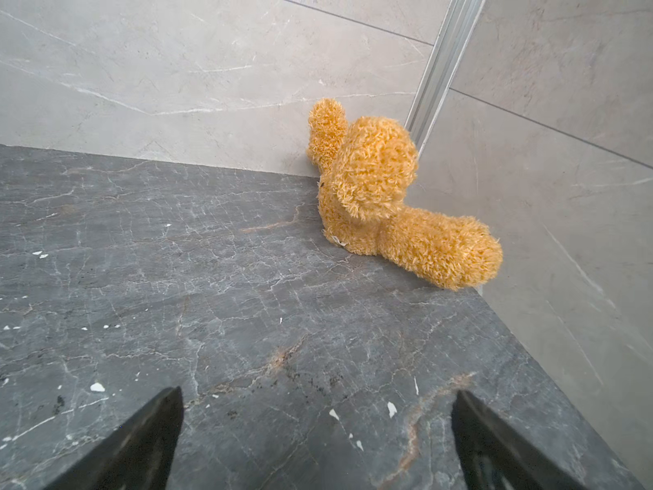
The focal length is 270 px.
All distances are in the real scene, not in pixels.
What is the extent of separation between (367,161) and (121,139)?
393mm

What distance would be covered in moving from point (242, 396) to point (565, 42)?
1.599ft

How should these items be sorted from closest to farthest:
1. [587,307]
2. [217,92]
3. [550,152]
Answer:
1. [587,307]
2. [550,152]
3. [217,92]

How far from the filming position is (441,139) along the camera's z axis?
1.601ft

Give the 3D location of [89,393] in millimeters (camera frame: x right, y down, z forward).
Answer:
(-153, 90, 173)

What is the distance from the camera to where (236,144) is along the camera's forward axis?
45.2 cm

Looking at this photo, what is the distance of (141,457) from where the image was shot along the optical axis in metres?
0.06

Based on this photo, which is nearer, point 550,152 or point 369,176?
point 369,176

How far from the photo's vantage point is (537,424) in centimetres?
23.6

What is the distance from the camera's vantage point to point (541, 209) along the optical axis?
0.35 m

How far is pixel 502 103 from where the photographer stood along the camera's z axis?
1.297 ft

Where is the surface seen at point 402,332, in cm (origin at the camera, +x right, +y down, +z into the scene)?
(7.5, 8.2, 27.6)

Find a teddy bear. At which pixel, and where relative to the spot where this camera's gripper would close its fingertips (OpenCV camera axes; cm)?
(371,186), offset (3.5, -9.2, 11.3)

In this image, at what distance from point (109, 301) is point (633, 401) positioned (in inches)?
19.39

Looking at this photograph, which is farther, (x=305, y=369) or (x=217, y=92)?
(x=217, y=92)

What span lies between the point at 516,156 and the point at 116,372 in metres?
0.48

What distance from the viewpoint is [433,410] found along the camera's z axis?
22.2cm

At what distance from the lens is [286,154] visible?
0.48m
